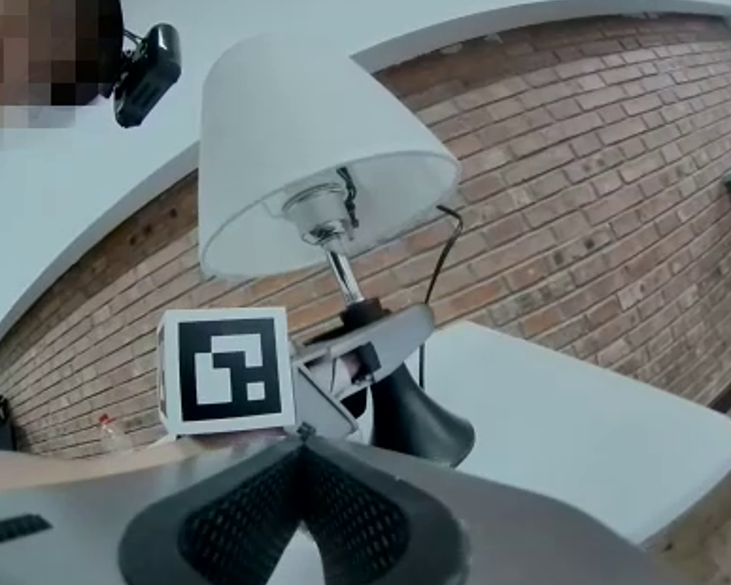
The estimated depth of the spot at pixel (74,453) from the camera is 0.764 m.
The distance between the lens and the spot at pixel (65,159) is 0.615 m.
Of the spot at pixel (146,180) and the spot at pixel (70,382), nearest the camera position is the spot at pixel (146,180).
